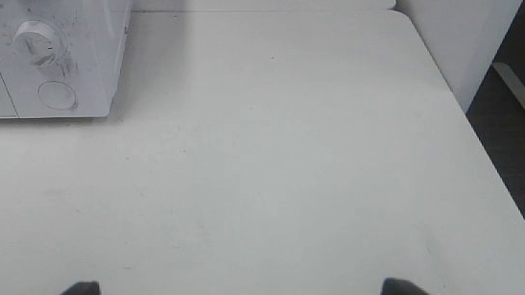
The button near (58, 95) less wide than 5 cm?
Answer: Yes
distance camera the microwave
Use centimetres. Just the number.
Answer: 42.7
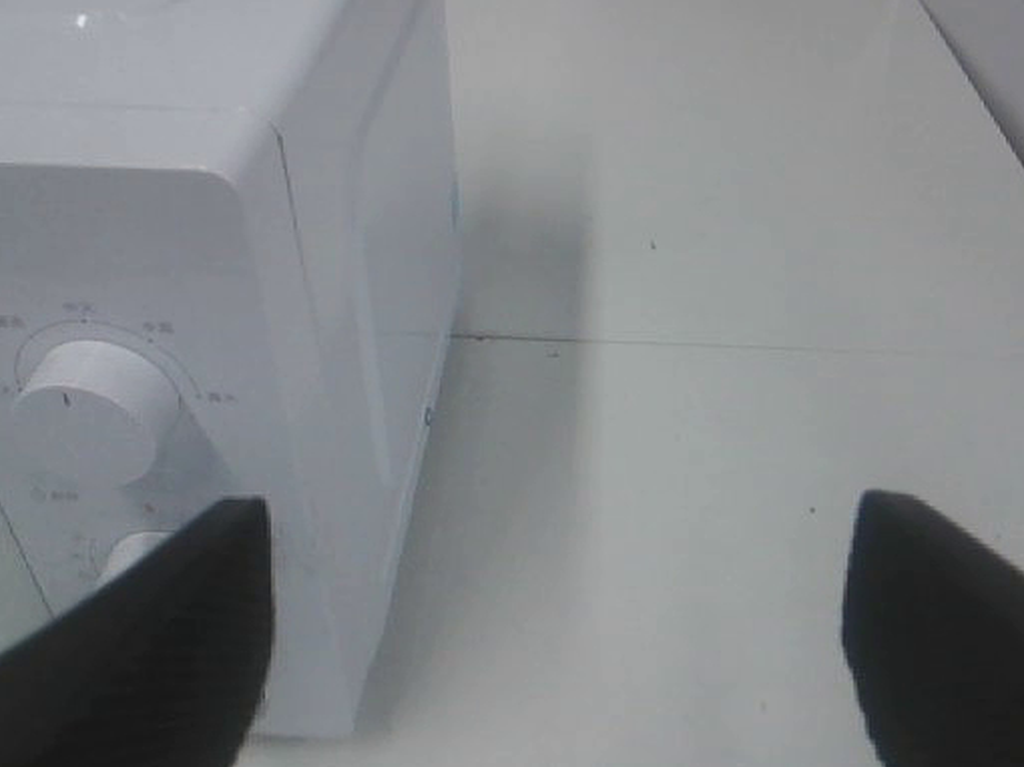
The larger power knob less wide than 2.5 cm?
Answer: No
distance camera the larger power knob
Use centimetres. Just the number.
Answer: 25.3
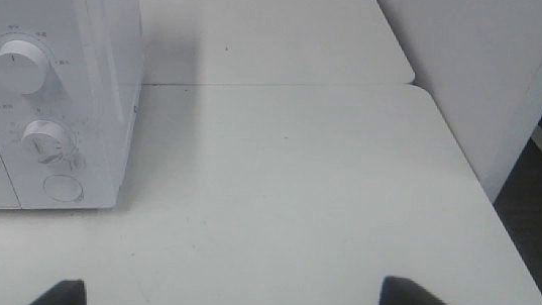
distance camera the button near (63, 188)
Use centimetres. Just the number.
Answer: 48.8
